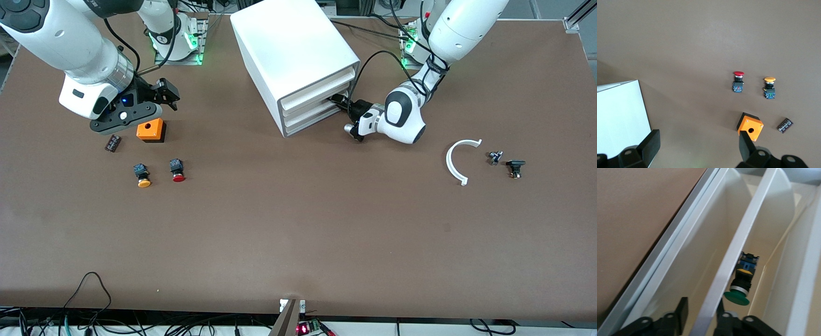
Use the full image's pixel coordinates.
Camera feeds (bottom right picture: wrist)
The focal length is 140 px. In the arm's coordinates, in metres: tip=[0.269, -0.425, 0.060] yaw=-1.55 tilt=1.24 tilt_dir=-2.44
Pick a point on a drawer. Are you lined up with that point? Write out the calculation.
Drawer: at (743, 238)
Going straight down, the gripper lands at: (668, 286)
Gap right in the image ≈ 0.064 m
Gap up in the image ≈ 0.066 m
Image right, in the arm's axes = (cos(yaw), sin(yaw)) = (cos(-1.55), sin(-1.55)) = (0.021, -1.000)
Image up, in the arm's axes = (-sin(yaw), cos(yaw)) = (1.000, 0.021)
Move = gap right × image right + gap up × image up = 0.064 × (0.021, -1.000) + 0.066 × (1.000, 0.021) = (0.067, -0.063) m
Goal = tip + move = (0.269, -0.425) + (0.067, -0.063) = (0.336, -0.488) m
Distance to move = √(0.067² + (-0.063)²) = 0.092 m
Lined up (within 0.02 m)? 0.092 ≥ 0.02, so no
